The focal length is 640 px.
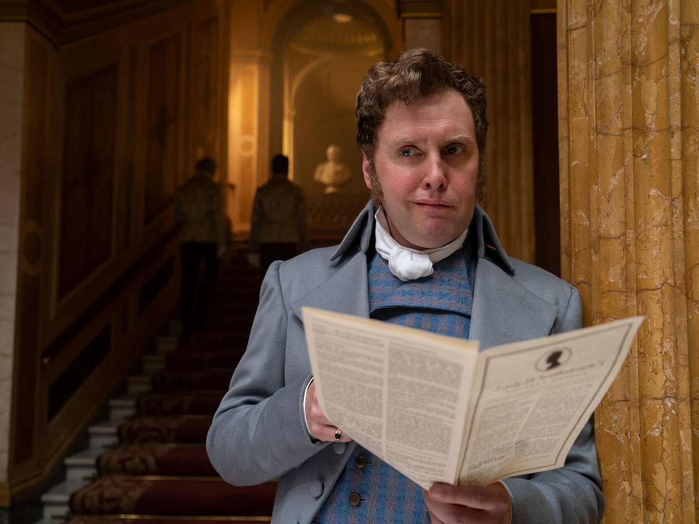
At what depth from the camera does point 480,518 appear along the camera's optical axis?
0.99 metres

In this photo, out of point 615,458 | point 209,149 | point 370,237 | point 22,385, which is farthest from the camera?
point 209,149

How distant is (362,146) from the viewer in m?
1.45

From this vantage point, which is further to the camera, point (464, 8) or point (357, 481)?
point (464, 8)

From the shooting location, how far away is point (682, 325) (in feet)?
3.85

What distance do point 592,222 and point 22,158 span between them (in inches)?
144

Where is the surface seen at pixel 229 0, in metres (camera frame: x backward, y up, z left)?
(-9.68, 3.96, 1.82)

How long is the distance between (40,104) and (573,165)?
3.81 meters

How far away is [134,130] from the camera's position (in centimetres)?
604

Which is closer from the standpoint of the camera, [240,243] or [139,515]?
[139,515]

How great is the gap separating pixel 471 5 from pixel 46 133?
292 centimetres

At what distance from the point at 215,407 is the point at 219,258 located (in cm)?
205

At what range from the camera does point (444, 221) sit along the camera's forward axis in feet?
4.29

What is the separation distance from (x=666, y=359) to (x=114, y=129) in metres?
5.25

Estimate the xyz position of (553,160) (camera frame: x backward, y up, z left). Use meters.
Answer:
(-3.87, 0.62, -1.25)

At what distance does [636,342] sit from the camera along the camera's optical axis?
122 cm

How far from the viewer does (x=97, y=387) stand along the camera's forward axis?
5010mm

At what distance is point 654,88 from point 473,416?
2.64 ft

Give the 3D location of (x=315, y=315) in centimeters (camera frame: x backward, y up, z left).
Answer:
(-85, -7, 5)

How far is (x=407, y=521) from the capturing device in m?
1.23

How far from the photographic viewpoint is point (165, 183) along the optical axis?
7.01 m

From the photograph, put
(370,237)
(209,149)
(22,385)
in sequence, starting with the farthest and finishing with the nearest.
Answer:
(209,149)
(22,385)
(370,237)

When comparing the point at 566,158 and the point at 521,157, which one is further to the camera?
the point at 521,157
